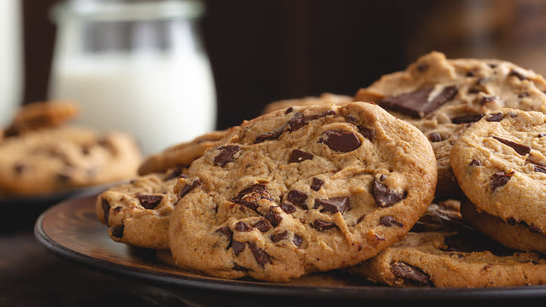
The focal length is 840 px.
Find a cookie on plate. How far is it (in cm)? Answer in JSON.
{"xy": [301, 193], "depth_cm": 23.3}
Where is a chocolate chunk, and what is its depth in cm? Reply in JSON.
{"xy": [418, 101], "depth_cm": 27.4}
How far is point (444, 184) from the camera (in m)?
0.246
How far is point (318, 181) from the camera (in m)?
0.234
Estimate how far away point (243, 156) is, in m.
0.248
